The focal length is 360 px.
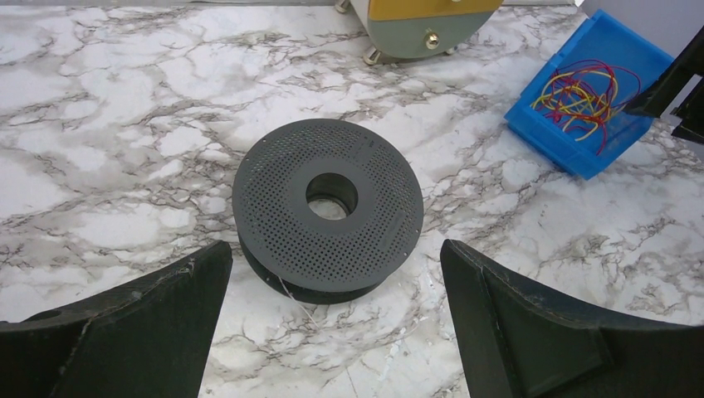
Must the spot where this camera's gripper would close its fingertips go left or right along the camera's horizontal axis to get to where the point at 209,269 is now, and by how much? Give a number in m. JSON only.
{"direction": "left", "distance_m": 0.043}

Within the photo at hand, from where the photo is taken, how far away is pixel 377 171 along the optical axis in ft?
1.30

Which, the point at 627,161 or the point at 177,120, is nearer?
the point at 177,120

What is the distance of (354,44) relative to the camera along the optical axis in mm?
579

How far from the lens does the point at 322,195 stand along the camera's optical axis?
426 millimetres

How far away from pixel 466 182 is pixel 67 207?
1.564 ft

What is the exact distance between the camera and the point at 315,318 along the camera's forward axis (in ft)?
1.24

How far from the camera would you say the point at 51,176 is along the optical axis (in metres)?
0.39

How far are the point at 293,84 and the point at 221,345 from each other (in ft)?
1.16

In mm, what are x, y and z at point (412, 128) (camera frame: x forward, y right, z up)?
(524, 83, 110)

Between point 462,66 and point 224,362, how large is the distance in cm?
56.2

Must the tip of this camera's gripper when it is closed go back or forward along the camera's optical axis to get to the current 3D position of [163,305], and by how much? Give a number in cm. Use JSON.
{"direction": "back", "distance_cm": 5.5}

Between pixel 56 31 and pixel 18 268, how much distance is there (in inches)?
12.82

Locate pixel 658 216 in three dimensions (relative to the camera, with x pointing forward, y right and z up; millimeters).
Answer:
(550, 470, -21)

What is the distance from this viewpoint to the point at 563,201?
1.716ft

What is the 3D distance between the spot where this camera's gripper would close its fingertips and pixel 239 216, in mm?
218

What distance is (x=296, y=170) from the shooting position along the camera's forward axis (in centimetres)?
37.8

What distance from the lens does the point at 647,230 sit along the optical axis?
20.96 inches

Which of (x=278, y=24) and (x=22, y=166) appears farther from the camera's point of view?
(x=278, y=24)

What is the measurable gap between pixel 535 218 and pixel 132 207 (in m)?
0.51

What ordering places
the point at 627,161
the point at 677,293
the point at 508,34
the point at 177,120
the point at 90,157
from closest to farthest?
the point at 90,157
the point at 177,120
the point at 677,293
the point at 627,161
the point at 508,34

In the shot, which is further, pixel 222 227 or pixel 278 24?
pixel 278 24

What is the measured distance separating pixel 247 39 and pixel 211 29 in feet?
0.18

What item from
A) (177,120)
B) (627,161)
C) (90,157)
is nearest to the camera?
(90,157)

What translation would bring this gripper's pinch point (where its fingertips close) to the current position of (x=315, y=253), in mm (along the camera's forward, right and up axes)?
(193, -31, -29)

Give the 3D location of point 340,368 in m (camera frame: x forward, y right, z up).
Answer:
(0.362, -0.015, -0.167)

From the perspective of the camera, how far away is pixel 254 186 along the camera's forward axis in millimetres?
359
